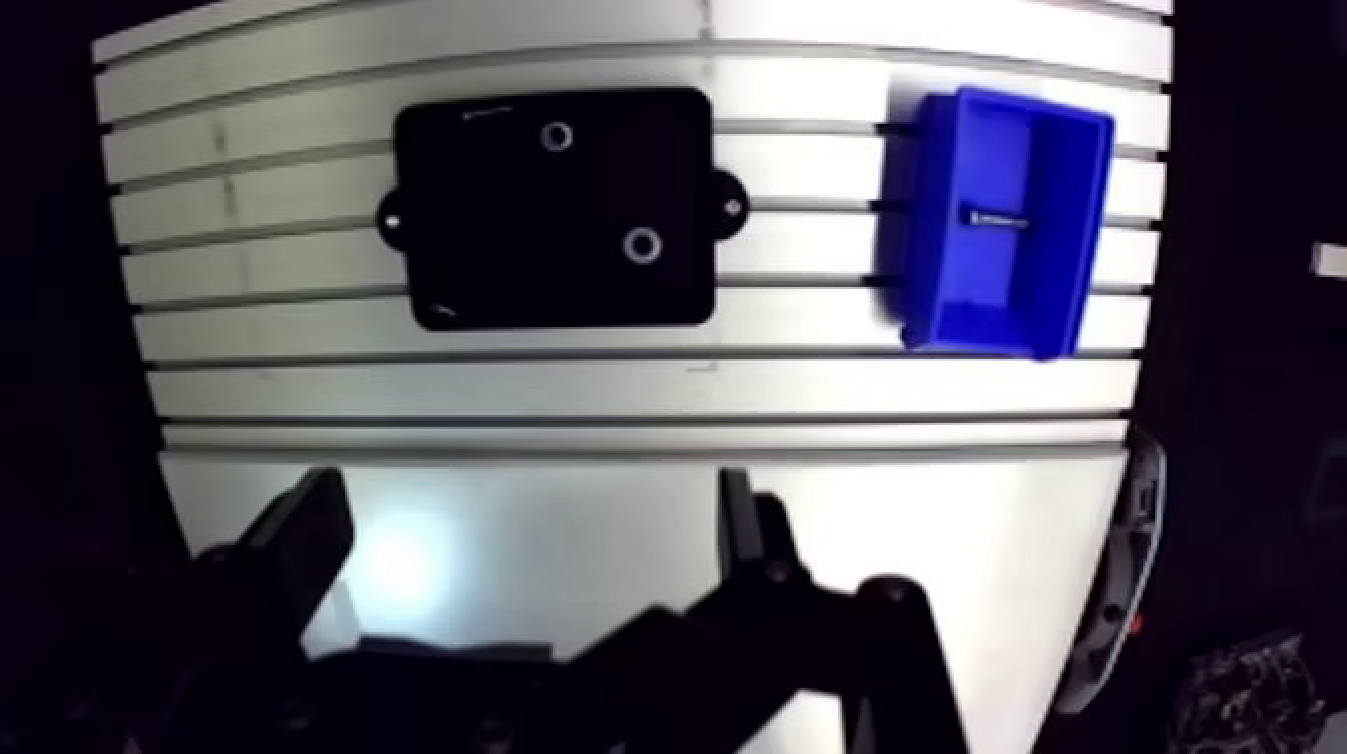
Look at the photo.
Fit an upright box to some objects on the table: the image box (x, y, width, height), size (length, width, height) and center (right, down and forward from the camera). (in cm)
1. blue plastic bin: [890, 88, 224, 271]; [16.5, 11.2, 7.2]; [20.0, -9.4, 44.0] cm

